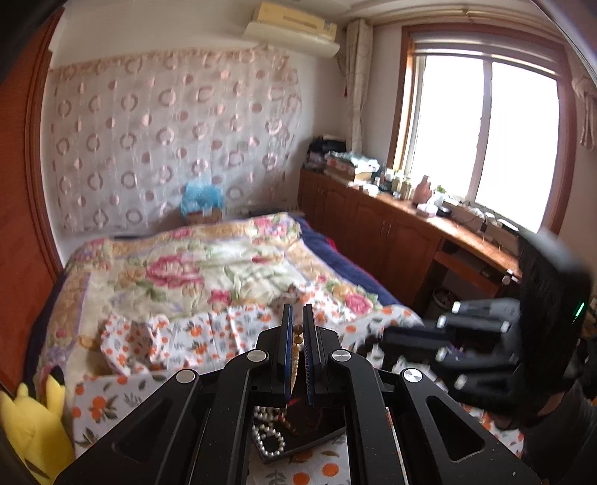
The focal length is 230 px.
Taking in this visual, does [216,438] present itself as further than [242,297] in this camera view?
No

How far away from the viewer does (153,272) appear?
35.17 inches

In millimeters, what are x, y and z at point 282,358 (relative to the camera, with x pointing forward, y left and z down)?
(78, 6, 38)

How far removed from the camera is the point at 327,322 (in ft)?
2.50

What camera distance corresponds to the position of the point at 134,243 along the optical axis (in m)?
1.04

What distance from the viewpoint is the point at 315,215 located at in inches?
84.30

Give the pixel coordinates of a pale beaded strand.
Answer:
[295,358]

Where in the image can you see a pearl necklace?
(270,436)

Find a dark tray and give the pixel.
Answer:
[317,436]

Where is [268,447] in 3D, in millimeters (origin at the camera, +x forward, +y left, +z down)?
(205, 36, 236)

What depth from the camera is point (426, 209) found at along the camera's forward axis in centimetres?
125.5

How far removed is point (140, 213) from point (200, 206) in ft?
1.80

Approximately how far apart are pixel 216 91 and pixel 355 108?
121.7 centimetres

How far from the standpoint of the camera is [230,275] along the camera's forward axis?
960 mm

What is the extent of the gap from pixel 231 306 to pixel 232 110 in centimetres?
161.0

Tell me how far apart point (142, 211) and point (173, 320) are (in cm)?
141.4

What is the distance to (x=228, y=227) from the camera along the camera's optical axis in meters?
1.31

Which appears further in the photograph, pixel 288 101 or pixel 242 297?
pixel 288 101

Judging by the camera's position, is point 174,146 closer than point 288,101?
Yes

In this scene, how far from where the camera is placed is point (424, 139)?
1559 mm

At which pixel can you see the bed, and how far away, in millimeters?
[179,268], 950 millimeters
